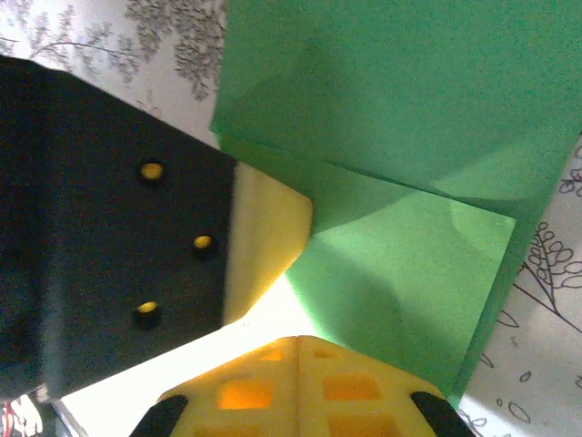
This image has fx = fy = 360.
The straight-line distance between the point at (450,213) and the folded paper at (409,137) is 0.021 meters.
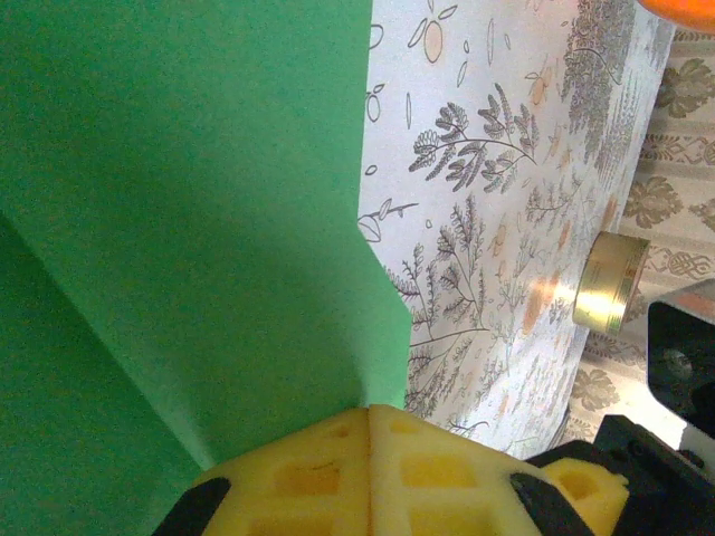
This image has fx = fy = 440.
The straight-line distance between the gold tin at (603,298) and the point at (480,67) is 0.330 meters.
